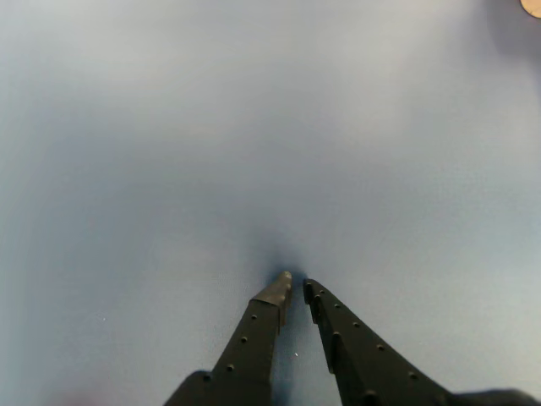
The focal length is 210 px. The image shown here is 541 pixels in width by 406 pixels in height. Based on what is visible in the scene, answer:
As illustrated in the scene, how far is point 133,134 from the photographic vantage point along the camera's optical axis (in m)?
0.127

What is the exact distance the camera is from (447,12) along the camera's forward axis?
0.410ft

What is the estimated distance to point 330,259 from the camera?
12.1cm

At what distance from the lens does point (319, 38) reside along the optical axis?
4.95 inches

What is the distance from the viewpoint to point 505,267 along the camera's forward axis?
117 millimetres

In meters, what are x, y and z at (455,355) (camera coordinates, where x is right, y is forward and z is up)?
(0.110, 0.117, -0.088)

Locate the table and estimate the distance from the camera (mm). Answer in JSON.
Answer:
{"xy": [254, 127], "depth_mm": 124}

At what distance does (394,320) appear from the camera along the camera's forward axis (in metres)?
0.119

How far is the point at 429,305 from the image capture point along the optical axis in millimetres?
118

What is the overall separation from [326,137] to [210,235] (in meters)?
0.090

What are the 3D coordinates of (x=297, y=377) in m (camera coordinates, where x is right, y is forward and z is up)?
(0.019, 0.119, -0.100)

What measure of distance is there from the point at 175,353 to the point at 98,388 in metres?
0.056

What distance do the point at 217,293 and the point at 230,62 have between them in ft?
0.460

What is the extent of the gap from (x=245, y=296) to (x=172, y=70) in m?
0.145

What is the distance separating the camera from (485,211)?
0.119m
